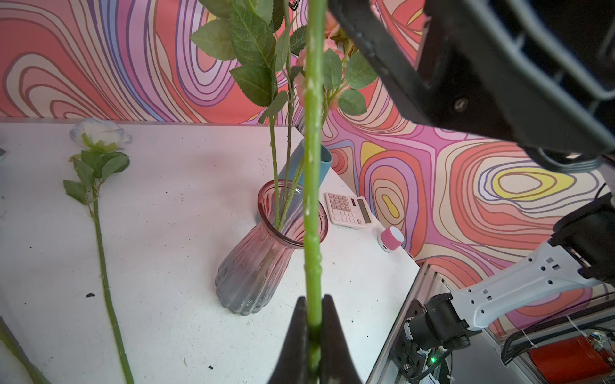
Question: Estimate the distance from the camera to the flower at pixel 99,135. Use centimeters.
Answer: About 39.7 cm.

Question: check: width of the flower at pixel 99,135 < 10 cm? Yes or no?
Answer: Yes

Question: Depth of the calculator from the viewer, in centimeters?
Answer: The calculator sits about 68.1 cm away.

